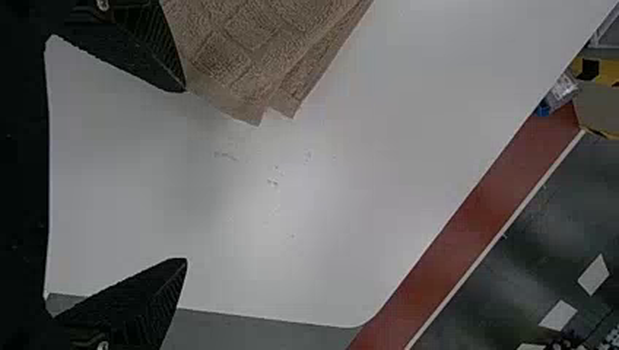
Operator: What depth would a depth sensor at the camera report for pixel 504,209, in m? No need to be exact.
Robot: 2.5m
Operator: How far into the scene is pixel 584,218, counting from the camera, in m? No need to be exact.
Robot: 3.7m
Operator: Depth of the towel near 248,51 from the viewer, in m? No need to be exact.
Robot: 0.2m
